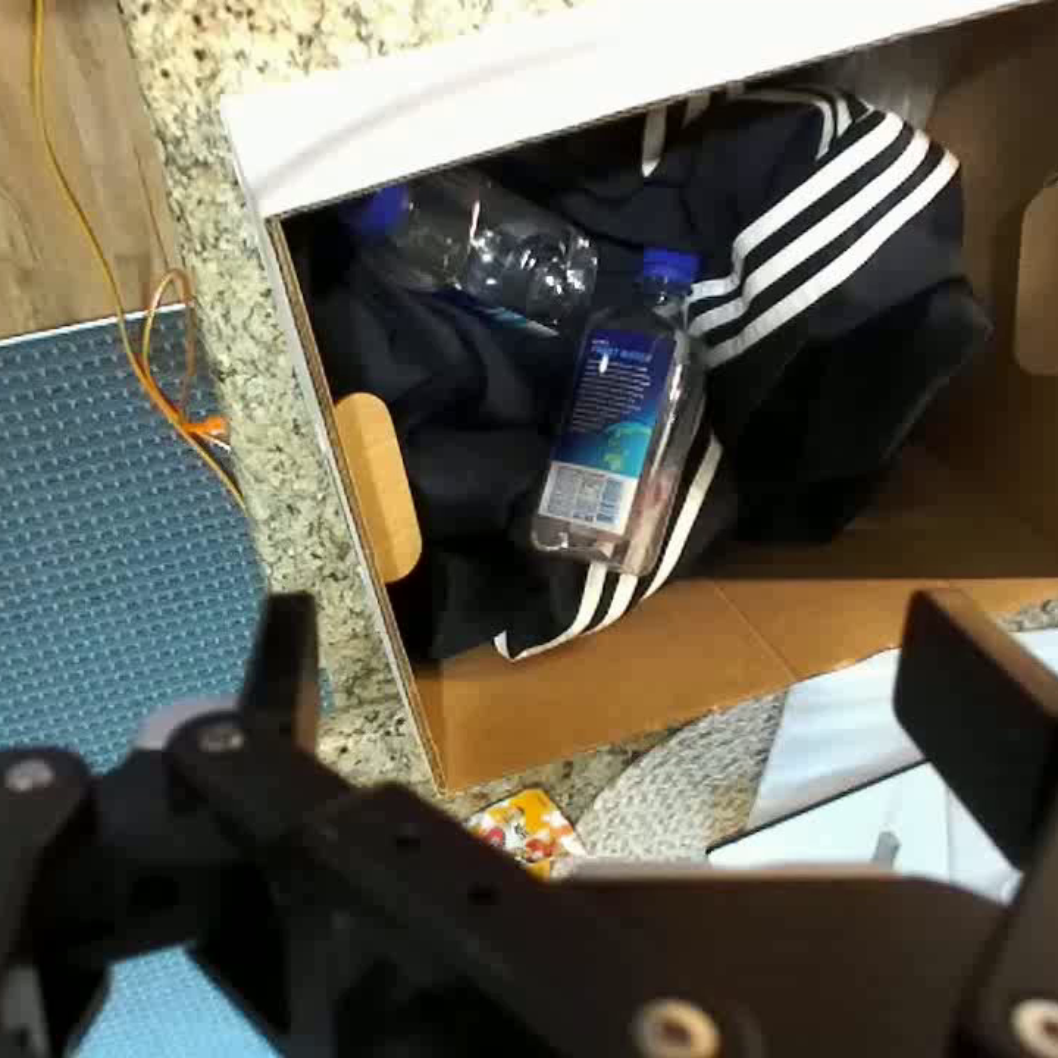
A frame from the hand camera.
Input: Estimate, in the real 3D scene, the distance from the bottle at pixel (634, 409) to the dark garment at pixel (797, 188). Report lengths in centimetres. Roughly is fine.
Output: Just about 13 cm.
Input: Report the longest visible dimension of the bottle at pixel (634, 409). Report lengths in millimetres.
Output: Roughly 163 mm.
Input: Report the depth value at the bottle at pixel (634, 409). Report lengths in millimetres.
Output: 544 mm or so.
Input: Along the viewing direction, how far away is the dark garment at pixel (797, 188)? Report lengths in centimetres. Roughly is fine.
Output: 51 cm or so.
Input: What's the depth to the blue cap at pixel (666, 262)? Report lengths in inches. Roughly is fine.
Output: The blue cap at pixel (666, 262) sits about 22 in away.
